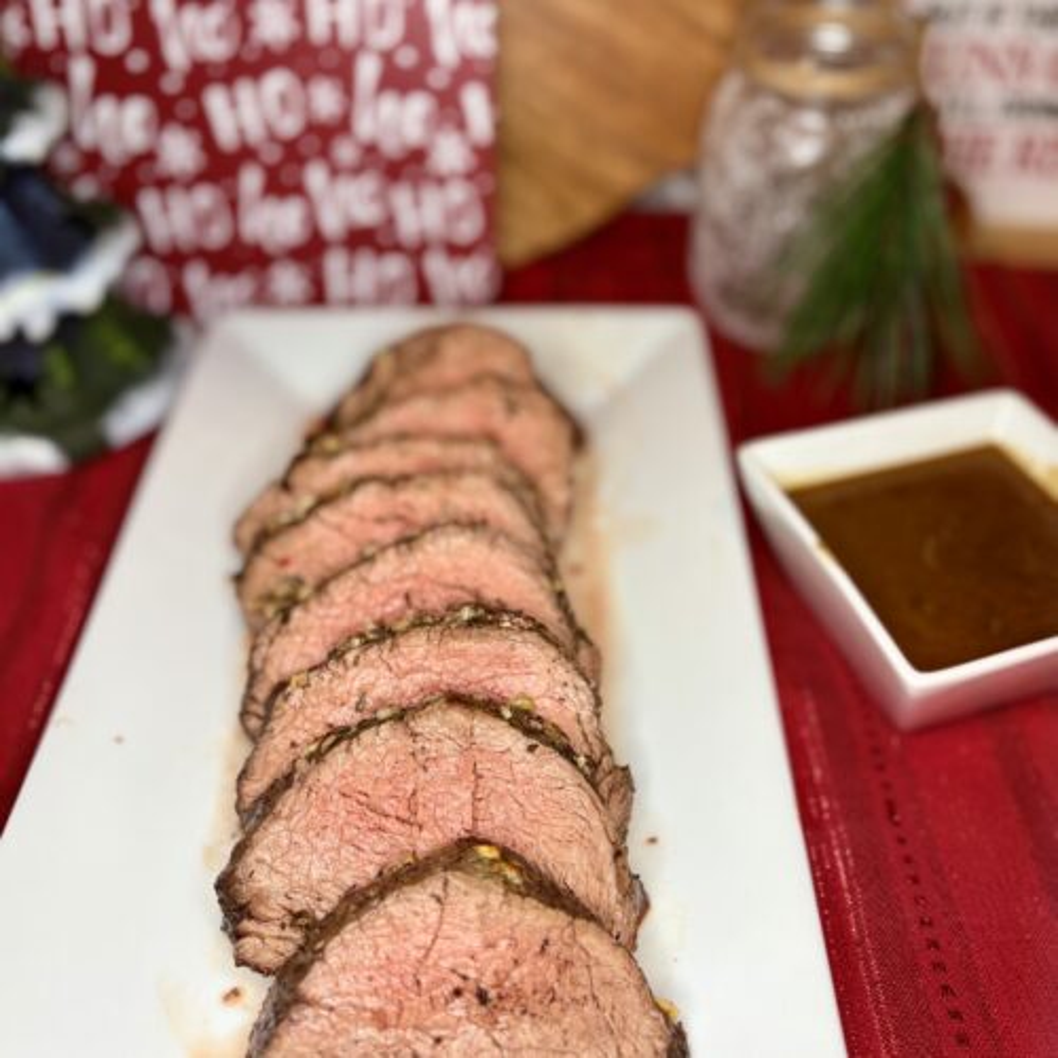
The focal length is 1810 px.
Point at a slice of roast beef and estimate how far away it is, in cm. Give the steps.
Position in the image: (413, 819)
Edges: (235, 849), (599, 798)
Size in pixels = √((599 − 235)² + (849 − 798)²) = 368 px
Physical size ≈ 8.8 cm
Distance from the camera = focal length × physical size ÷ size in pixels = 1810 × 8.8 ÷ 368 = 43.3 cm
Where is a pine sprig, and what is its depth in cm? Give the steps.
Position in the image: (883, 274)
Edges: (868, 403), (915, 108)
Size in pixels = √((915 − 868)² + (403 − 108)²) = 299 px
Physical size ≈ 9.4 cm
Distance from the camera = focal length × physical size ÷ size in pixels = 1810 × 9.4 ÷ 299 = 56.9 cm
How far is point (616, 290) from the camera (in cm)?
65.2
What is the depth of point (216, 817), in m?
0.463
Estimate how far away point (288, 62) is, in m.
0.581
